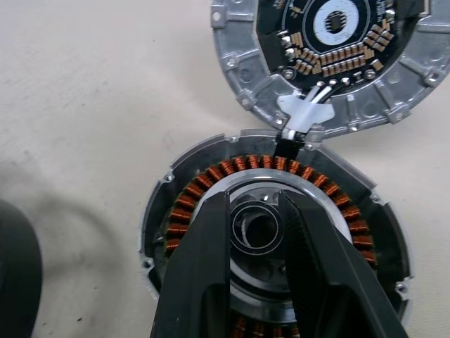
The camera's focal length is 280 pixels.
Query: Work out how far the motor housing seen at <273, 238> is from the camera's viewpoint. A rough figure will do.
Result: The camera is 4 in from the motor housing seen at <273, 238>.
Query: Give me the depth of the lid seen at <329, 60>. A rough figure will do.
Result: Approximately 4 in.
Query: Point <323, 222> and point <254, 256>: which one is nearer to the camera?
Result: Point <323, 222> is in front.
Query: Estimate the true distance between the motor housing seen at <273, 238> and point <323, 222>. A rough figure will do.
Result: Roughly 1 in in a straight line.
